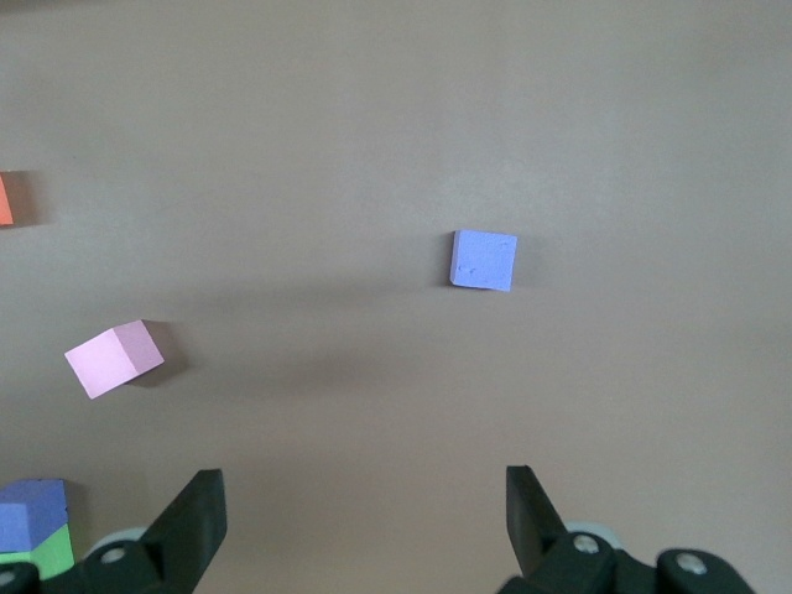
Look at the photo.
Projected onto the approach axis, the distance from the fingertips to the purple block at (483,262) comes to 13.7 inches.
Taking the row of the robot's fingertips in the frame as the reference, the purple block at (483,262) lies above it.
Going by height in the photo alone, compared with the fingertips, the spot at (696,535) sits lower.
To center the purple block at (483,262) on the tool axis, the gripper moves 4.0 inches right and 2.3 inches up.
